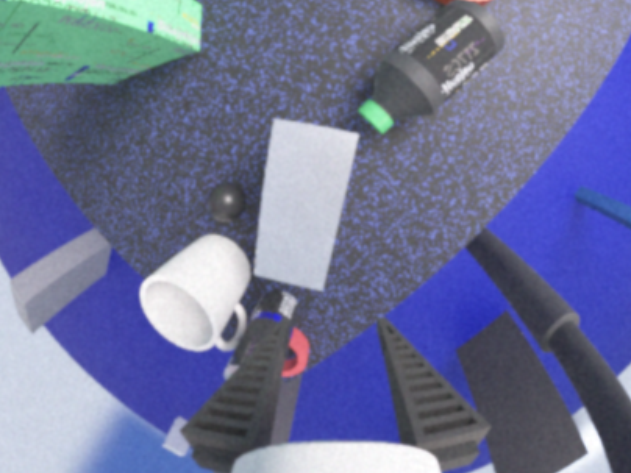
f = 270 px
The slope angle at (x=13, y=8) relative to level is 90 degrees.
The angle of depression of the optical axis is 66 degrees.
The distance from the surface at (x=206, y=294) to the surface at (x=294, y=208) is 116 mm.
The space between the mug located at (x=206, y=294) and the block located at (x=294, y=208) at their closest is 47 mm.
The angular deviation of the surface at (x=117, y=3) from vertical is 0 degrees.
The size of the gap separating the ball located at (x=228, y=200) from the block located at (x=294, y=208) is 35 mm.
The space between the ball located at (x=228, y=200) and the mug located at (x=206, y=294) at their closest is 33 mm.
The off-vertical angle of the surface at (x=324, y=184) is 90 degrees.
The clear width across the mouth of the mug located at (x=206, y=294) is 85 mm.
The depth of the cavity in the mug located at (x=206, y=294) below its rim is 101 mm.
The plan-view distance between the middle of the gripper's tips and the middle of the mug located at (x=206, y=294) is 173 mm.
